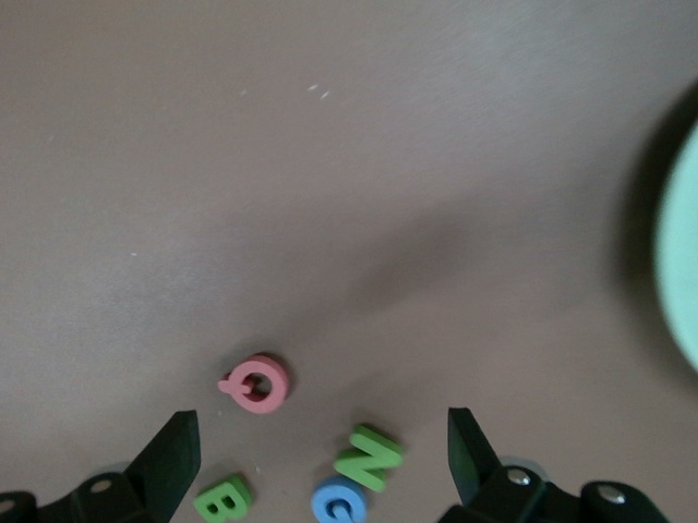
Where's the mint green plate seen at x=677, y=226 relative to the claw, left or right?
To center on the mint green plate seen at x=677, y=226, the arm must translate right.

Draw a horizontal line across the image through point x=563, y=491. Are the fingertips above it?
Yes.

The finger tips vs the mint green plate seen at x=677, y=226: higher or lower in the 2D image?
The finger tips are lower in the 2D image.

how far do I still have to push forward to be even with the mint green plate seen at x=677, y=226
Projected onto the approach axis, the distance from the fingertips to the mint green plate seen at x=677, y=226 comes to 2.4 cm.

